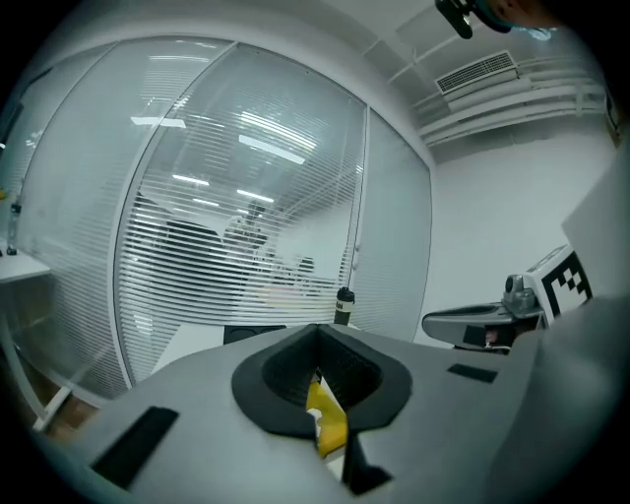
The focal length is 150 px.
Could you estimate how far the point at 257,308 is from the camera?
0.568 m

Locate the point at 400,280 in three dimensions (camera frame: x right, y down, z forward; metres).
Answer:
(0.636, 0.215, 1.034)

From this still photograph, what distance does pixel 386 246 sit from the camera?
937mm

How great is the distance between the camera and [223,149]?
1.562 ft

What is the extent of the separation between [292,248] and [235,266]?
247 millimetres

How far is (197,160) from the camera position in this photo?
43.0cm

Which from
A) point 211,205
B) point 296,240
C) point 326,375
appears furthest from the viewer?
point 296,240

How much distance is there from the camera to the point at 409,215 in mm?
1108

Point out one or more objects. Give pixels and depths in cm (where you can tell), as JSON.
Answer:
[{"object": "box", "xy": [327, 426]}, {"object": "bottle", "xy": [344, 306], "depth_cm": 65.7}]

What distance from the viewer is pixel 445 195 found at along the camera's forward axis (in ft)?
4.375

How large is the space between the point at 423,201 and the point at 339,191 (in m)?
1.102

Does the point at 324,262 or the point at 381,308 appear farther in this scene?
the point at 381,308

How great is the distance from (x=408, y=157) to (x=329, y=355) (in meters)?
1.673

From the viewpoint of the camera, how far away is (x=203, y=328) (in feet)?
1.444

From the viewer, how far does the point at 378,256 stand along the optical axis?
0.898 metres

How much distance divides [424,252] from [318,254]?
46.71 inches

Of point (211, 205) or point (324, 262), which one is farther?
point (324, 262)

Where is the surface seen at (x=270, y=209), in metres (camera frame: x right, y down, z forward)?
(-0.193, -0.178, 0.590)
